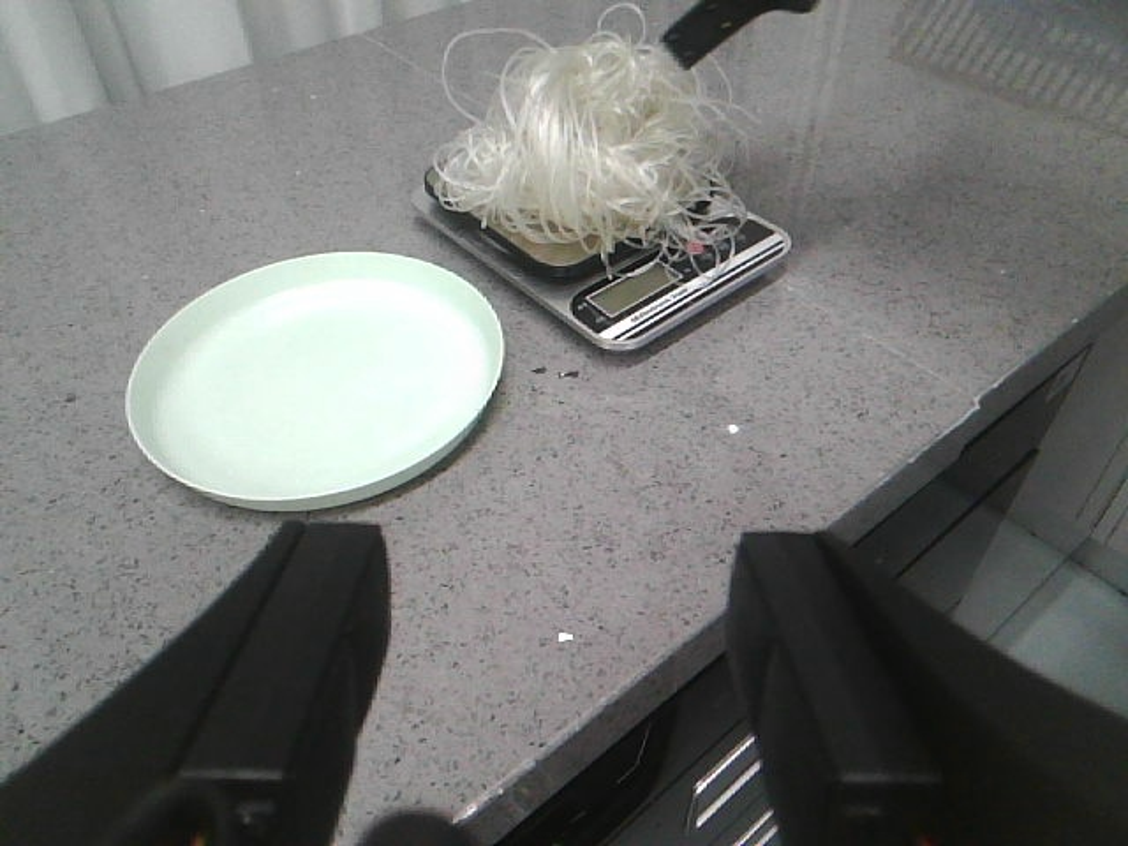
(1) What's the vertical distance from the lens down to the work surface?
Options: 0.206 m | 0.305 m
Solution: 0.305 m
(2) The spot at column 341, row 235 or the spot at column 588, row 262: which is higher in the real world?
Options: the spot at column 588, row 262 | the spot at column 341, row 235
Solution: the spot at column 588, row 262
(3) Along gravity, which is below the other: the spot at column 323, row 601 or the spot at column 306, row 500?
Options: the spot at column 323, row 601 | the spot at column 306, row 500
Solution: the spot at column 306, row 500
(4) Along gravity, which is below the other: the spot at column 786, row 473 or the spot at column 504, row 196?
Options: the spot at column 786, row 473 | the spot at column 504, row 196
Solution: the spot at column 786, row 473
